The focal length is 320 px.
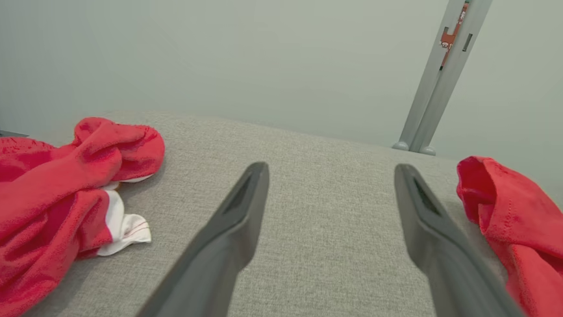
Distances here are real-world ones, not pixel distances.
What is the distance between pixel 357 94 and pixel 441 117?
7.85 inches

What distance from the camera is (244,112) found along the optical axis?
73.0 cm

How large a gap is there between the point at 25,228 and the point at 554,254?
361 millimetres

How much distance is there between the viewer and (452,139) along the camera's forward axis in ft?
2.283

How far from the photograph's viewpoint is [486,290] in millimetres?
60

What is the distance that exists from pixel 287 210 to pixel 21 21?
0.755 meters

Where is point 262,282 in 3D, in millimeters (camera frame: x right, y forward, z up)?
(-12, 212, -82)

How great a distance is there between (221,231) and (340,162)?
289mm

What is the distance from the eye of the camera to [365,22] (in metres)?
0.597

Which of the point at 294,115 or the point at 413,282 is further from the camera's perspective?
the point at 294,115

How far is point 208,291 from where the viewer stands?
68 millimetres

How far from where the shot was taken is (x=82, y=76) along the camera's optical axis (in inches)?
29.14

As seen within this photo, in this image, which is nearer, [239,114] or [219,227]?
[219,227]

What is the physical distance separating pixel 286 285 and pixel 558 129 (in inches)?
30.40

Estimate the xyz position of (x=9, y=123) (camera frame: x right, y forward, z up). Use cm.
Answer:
(-66.0, 83.4, 8.7)

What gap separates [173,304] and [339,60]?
2.090ft

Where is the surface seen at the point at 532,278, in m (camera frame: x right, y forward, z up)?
(0.173, 0.197, -0.084)

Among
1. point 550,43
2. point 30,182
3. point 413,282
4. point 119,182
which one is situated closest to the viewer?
point 30,182

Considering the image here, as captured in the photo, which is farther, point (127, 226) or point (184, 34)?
point (184, 34)

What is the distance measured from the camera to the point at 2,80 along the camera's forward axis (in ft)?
2.531

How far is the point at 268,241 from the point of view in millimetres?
241

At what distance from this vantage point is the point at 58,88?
0.765 metres

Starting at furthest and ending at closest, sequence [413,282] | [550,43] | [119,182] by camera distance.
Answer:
[550,43] → [119,182] → [413,282]
